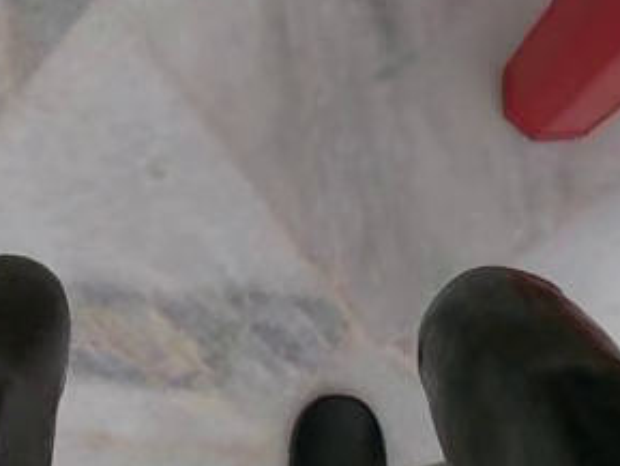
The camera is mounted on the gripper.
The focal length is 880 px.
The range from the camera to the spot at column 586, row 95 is 64 cm.
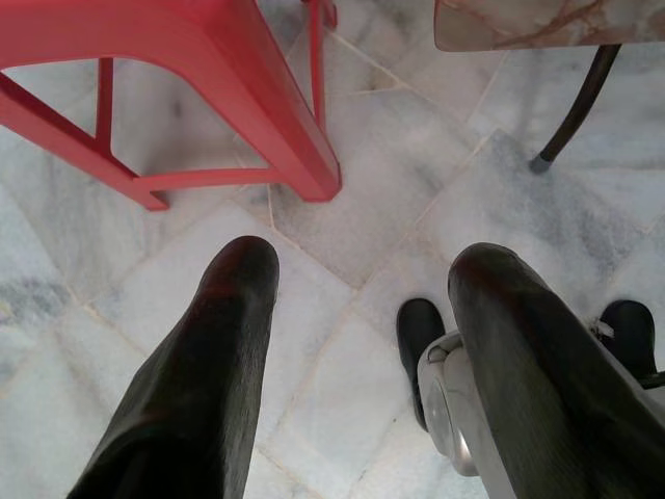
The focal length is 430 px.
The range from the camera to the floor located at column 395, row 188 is 67 cm.
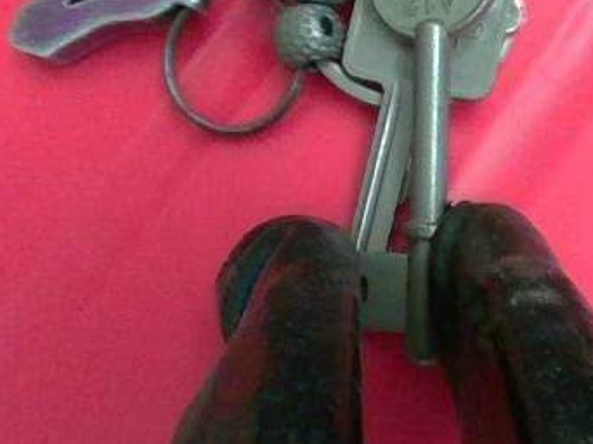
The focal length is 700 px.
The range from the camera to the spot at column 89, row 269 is 11 cm.
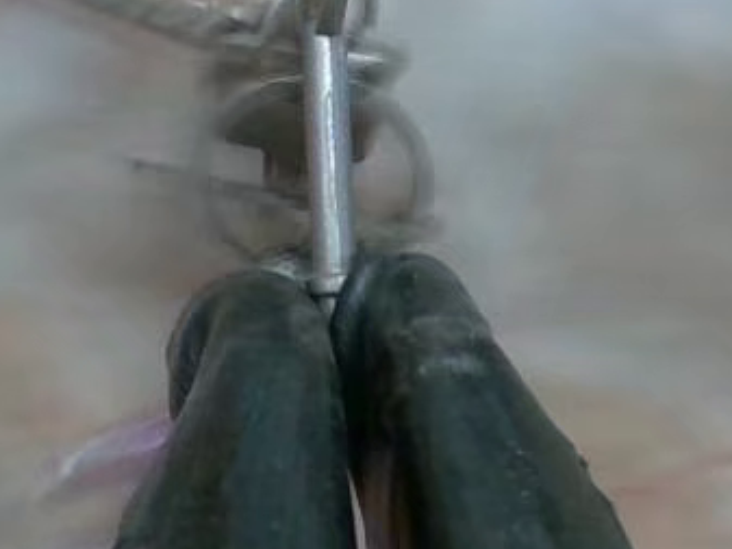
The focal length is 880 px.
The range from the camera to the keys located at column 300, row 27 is 12 cm.
